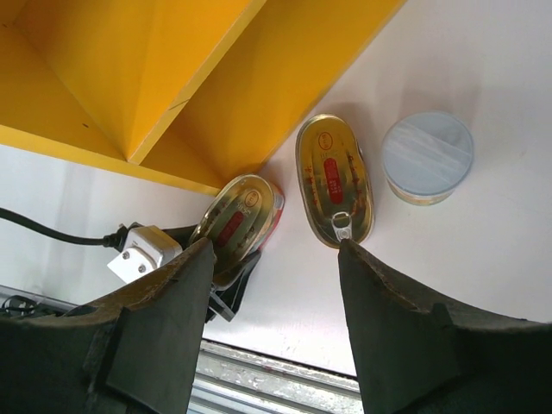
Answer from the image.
Query: Tell me the distance between pixel (281, 361) and the short can at (428, 157).
Result: Just about 28.1 centimeters.
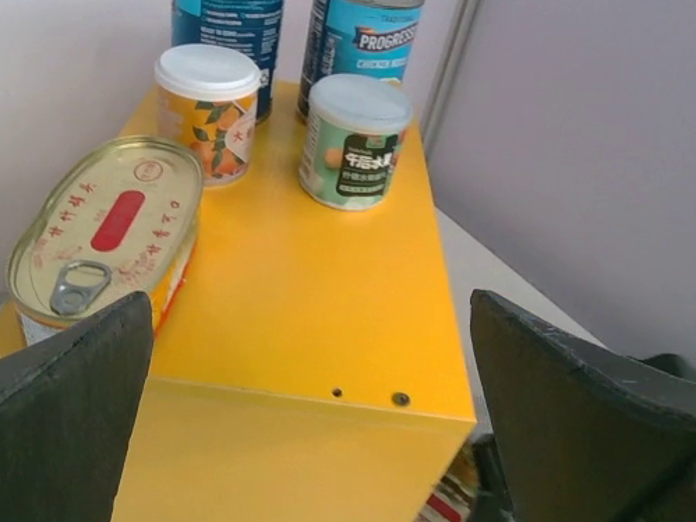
Query: Tell me the distance between pixel (338, 165) and the green-labelled short can at (352, 147).
Result: Just about 1.7 centimeters.
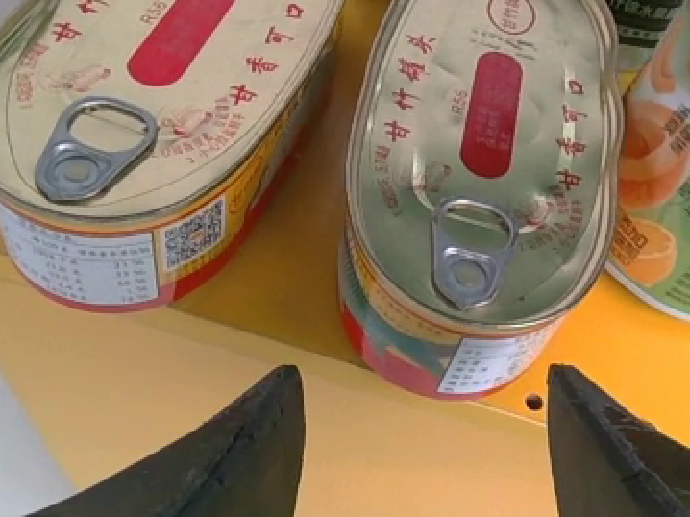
Query: Tell me the distance between pixel (252, 143) and the yellow cabinet at (391, 504).
Result: Just about 15.7 centimeters.
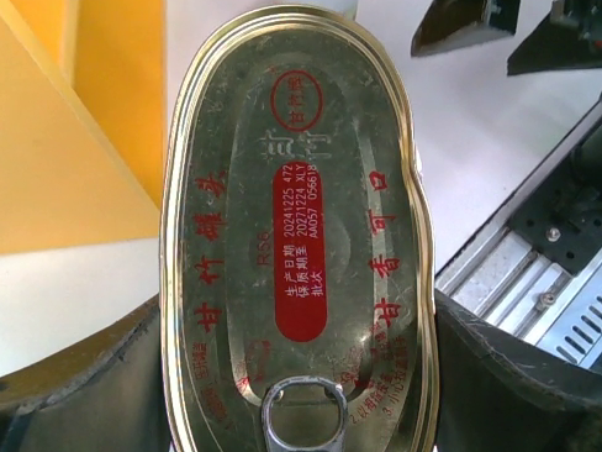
Query: Tell me the distance between pixel (465, 295) and the tin at (300, 276).
Result: Just about 29.4 centimeters.
